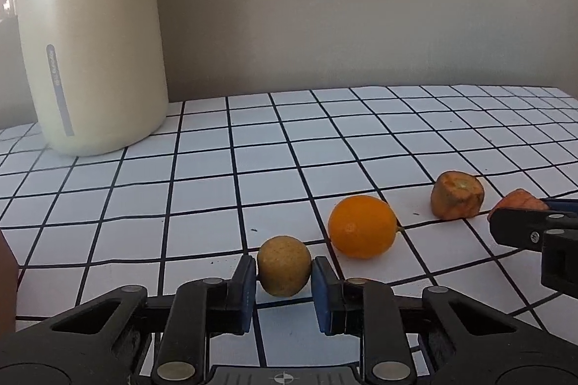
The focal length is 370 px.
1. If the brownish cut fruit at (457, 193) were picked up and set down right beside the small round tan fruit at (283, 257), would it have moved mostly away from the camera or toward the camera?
Toward the camera.
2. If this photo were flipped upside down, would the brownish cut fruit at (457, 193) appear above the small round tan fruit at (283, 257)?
No.
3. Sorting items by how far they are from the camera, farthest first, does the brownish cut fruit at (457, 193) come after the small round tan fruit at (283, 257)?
No.
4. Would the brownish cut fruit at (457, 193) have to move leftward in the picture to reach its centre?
Yes.
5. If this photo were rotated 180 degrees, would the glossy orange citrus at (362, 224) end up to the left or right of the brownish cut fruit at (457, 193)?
Right.
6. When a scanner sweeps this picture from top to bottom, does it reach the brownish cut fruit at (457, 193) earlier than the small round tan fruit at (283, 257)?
Yes.
